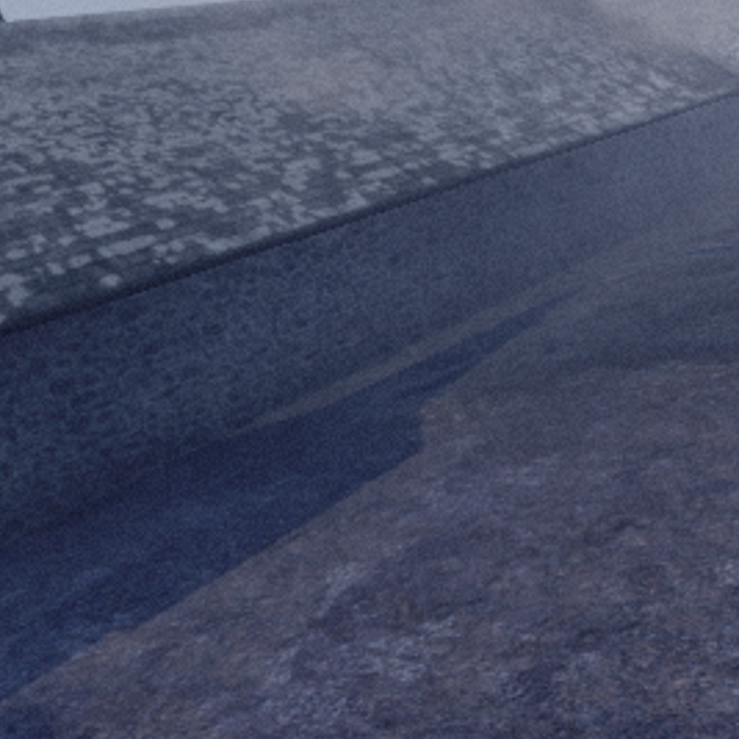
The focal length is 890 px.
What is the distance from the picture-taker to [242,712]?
21.7ft

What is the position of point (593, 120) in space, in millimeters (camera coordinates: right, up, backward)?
(5844, 6720, -23790)

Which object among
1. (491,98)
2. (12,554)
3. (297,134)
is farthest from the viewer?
(491,98)

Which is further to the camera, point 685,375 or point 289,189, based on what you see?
point 289,189

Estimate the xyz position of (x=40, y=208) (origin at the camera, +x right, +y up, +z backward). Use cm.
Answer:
(-546, 267, -1390)

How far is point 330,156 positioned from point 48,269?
23.8 feet

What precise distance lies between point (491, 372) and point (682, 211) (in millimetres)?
14787

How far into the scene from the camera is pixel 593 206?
2307 centimetres

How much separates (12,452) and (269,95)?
11.0 metres

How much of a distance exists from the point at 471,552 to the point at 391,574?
0.74 meters

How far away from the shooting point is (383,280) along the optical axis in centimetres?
1749

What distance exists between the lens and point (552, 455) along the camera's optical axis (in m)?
10.1

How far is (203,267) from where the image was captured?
46.7ft

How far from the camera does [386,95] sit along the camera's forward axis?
69.8ft

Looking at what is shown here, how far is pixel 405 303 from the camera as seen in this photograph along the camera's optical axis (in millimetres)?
17907

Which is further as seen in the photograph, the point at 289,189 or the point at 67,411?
the point at 289,189

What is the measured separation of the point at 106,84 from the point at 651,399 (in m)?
13.2

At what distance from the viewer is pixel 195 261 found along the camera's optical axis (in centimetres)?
1410

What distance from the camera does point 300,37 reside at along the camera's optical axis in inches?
903

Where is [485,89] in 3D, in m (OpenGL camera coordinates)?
(3.00, 7.48, -23.28)

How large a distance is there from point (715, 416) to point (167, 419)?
7844 mm

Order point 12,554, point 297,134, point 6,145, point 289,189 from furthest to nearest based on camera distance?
point 297,134 → point 289,189 → point 6,145 → point 12,554

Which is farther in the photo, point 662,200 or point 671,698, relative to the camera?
point 662,200
